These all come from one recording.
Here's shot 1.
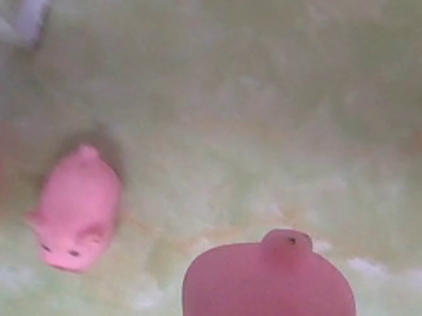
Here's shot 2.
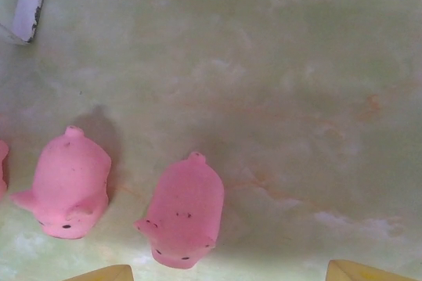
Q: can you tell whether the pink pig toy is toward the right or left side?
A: Left
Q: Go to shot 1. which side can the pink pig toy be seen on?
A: Left
